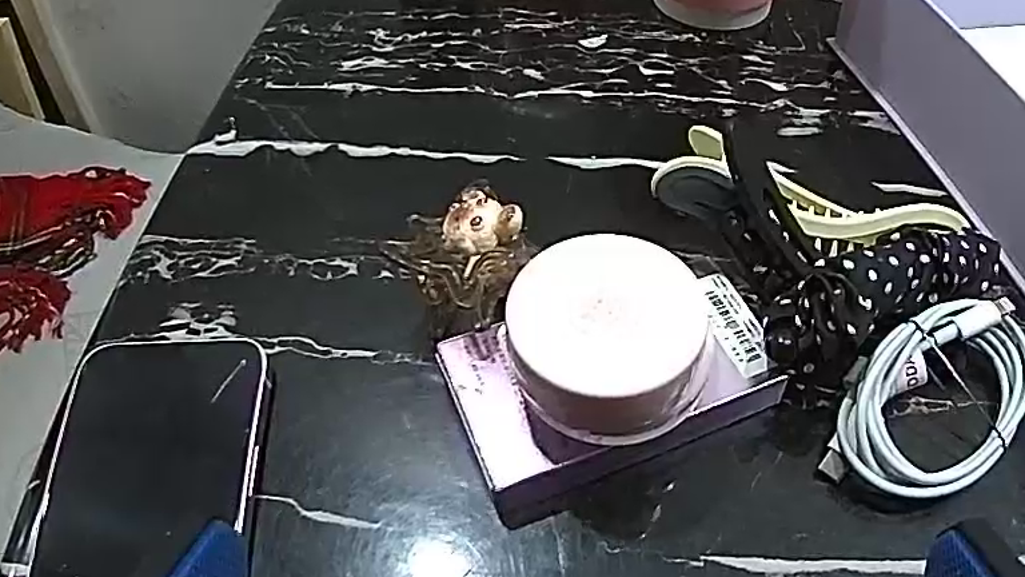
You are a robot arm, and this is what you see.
Looking at this photo, what's the depth of the pink round jar, in centimetres? Write numbers in words.
Nineteen centimetres.
gripper aperture needed for the pink round jar, in centimetres? Write numbers in words.
Five centimetres.
How far does the phone lie from the point of view of this shot, in centimetres? Write numbers in words.
Twenty centimetres.
Kindly provide the distance between the phone at (142, 514) and the purple flat case at (550, 466). I need it in centimetres. Write numbers in words.
Twelve centimetres.
